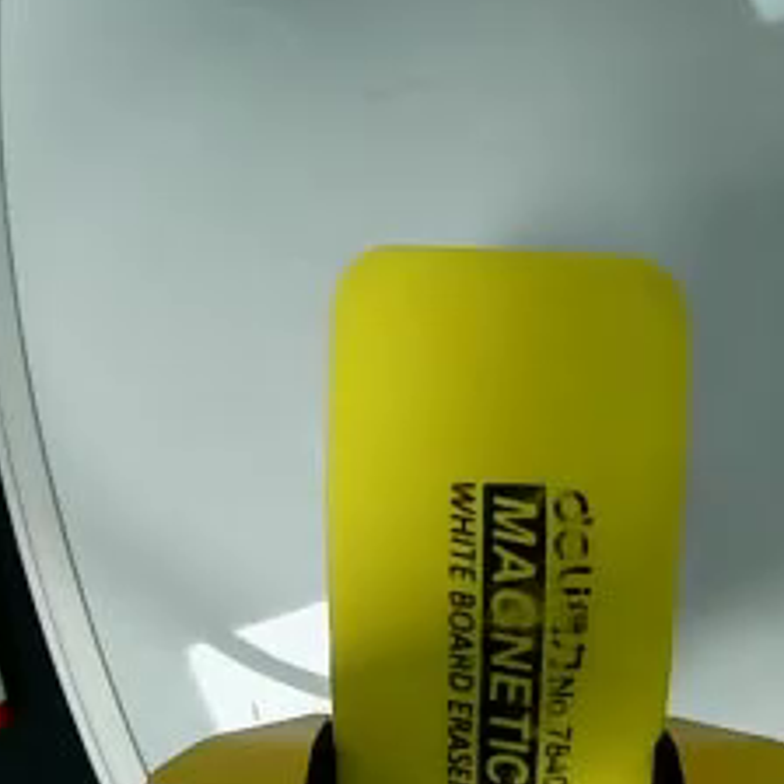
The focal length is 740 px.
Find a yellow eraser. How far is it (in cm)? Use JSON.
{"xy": [502, 383], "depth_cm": 9.0}
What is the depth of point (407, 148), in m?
0.185
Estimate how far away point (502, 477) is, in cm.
8.9
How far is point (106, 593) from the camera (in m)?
0.175
